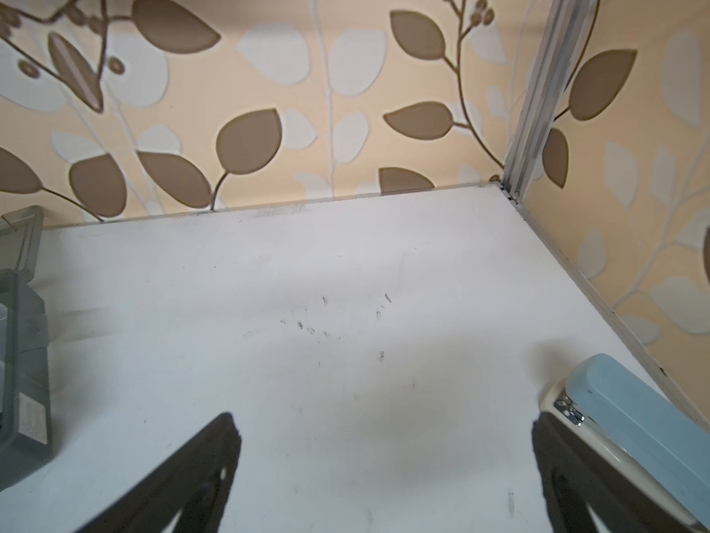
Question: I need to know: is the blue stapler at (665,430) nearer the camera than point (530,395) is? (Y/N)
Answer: Y

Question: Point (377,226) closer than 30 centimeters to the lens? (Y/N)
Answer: N

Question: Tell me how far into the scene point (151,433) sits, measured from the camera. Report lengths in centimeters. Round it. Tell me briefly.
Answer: From the lens, point (151,433) is about 26 centimeters away.

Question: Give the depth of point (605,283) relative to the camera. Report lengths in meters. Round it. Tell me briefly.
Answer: Relative to the camera, point (605,283) sits at a depth of 0.37 meters.

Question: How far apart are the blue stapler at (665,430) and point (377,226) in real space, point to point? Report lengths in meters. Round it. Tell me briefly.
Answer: The distance from the blue stapler at (665,430) to point (377,226) is 0.34 meters.

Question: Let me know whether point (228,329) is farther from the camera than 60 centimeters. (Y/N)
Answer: N

